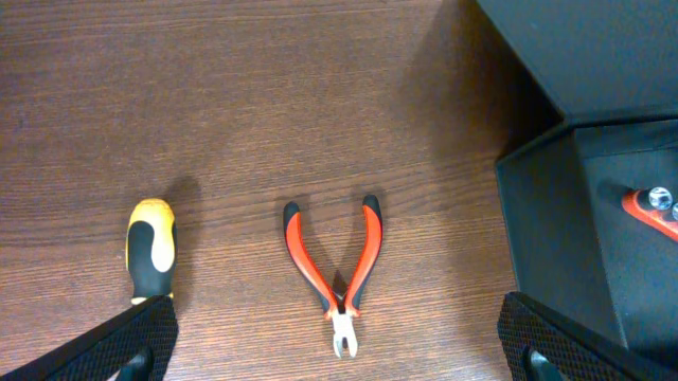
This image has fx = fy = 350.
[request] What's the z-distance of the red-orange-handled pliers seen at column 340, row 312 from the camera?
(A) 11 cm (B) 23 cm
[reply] B
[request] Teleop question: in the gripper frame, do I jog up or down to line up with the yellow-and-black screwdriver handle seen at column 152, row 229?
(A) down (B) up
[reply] A
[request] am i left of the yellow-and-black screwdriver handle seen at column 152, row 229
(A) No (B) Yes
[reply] A
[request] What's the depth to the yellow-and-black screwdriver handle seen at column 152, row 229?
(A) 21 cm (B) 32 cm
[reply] A
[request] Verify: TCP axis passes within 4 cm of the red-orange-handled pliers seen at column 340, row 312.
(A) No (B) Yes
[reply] A
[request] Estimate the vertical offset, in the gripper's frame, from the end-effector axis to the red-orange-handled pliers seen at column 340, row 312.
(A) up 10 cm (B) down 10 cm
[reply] B
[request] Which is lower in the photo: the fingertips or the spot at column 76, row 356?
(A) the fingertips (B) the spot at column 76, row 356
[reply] B
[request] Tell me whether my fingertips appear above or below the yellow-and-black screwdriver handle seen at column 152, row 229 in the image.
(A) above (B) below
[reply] B
